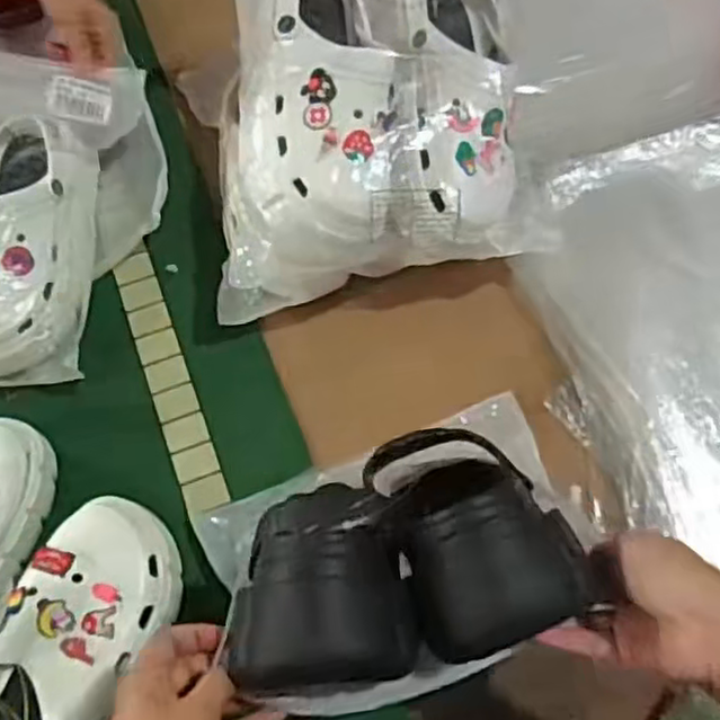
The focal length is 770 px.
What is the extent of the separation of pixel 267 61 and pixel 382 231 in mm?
169

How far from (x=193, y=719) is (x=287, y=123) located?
446 mm

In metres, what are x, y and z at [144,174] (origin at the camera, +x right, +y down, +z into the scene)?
(-0.218, -0.187, 0.773)

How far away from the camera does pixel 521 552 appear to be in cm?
42.2

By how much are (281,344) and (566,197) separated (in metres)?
0.310

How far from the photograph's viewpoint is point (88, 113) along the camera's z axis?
0.742m

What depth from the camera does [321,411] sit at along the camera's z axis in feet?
2.439

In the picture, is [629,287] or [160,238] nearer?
[629,287]

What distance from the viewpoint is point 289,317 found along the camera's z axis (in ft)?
2.451

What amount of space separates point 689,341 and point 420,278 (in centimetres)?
24.9

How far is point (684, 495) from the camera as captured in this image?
634mm

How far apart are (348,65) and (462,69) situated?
95 millimetres

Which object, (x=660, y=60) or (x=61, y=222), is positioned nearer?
(x=61, y=222)

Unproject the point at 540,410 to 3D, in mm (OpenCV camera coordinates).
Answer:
(166, 47, 718)

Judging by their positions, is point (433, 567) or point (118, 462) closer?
point (433, 567)

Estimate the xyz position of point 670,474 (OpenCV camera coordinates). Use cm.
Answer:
(25.5, 9.5, 64.2)

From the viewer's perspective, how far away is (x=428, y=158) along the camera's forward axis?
0.650m

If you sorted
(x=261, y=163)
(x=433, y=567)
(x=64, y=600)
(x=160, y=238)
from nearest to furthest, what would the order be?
(x=433, y=567), (x=64, y=600), (x=261, y=163), (x=160, y=238)

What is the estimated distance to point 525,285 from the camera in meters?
0.739

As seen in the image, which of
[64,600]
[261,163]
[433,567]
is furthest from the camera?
[261,163]

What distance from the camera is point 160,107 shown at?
2.721ft

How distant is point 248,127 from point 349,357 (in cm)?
23.5

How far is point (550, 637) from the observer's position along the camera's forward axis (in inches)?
17.37
